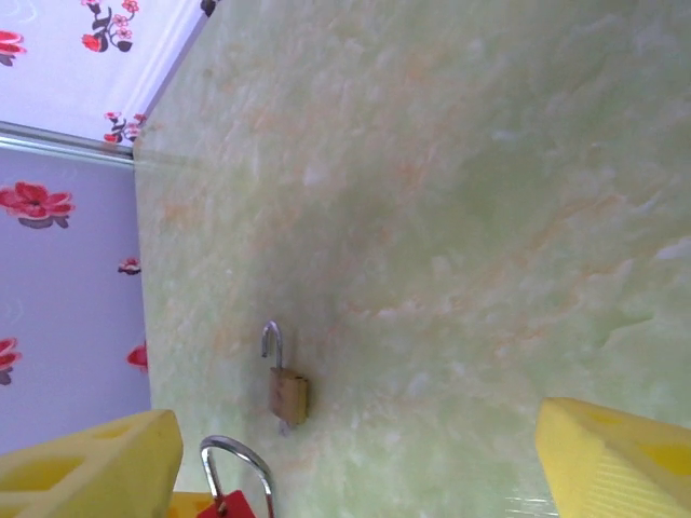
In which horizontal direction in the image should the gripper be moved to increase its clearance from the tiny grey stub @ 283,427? right
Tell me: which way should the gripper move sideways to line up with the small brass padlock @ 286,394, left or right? left
